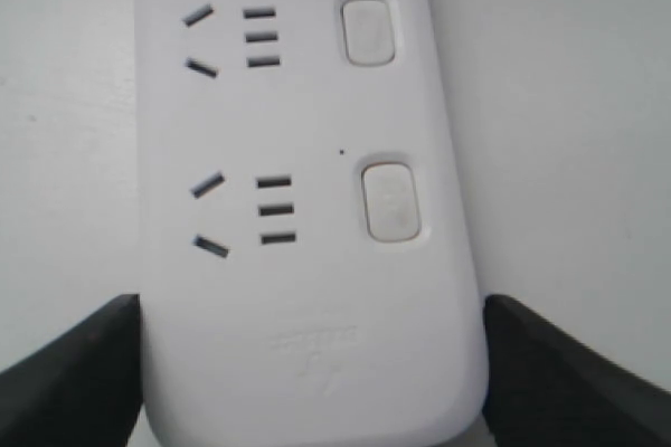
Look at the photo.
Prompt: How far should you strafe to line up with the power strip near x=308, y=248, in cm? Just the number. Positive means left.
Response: 0.2

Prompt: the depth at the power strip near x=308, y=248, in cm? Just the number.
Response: 10.9

